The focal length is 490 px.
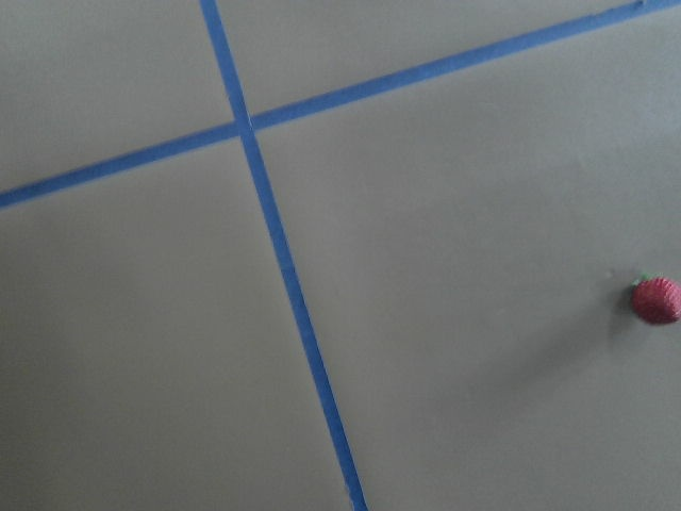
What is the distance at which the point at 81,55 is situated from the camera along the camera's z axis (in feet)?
1.028

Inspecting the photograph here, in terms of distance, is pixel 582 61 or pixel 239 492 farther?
pixel 239 492

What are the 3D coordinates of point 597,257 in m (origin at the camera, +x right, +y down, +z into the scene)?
(0.171, -0.001, 0.330)

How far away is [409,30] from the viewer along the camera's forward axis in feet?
1.034

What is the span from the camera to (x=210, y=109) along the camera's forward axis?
1.042 ft

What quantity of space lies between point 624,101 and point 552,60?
0.178 ft

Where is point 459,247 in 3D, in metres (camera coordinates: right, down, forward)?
(0.078, -0.007, 0.328)

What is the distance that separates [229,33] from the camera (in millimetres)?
314

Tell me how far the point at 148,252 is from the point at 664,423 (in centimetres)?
37.0

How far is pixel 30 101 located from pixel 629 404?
0.445m

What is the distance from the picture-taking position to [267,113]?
0.318 m

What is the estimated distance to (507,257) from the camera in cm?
32.9

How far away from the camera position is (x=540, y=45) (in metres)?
0.318

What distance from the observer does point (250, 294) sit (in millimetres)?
328

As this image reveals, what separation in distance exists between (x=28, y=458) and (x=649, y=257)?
0.441 metres

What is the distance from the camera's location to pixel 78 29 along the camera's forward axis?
1.022ft

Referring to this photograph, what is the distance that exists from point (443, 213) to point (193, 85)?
18.1cm

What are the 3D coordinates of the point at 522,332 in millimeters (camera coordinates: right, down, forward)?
(123, 50, 334)

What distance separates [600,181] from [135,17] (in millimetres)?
317
